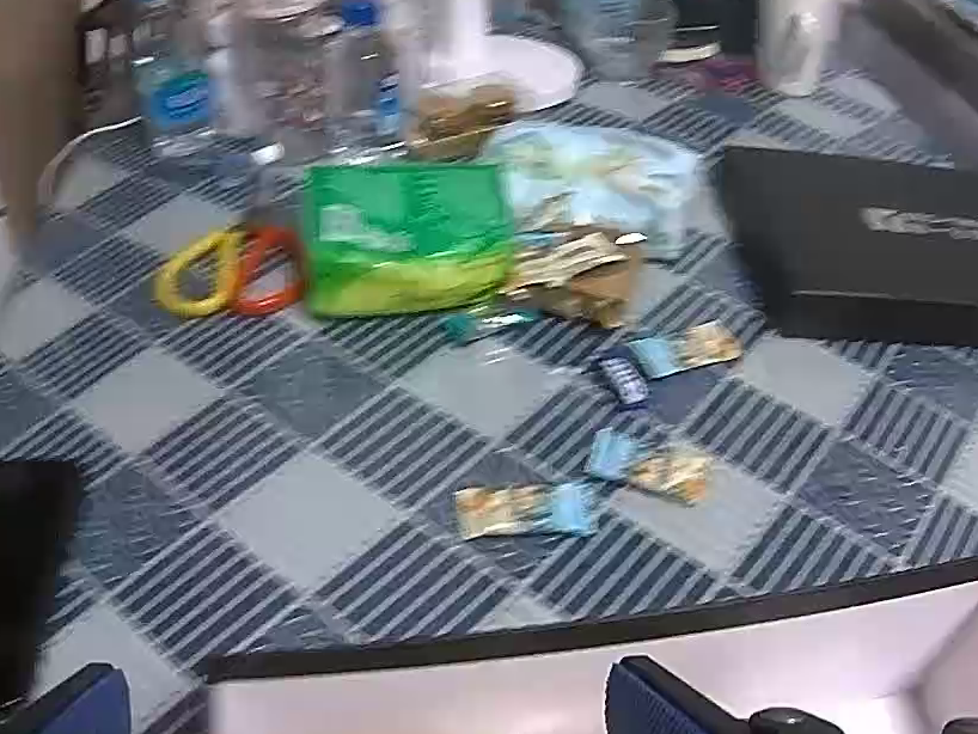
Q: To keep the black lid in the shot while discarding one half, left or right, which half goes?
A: Left
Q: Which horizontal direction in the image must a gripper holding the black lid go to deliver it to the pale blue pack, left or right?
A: Left
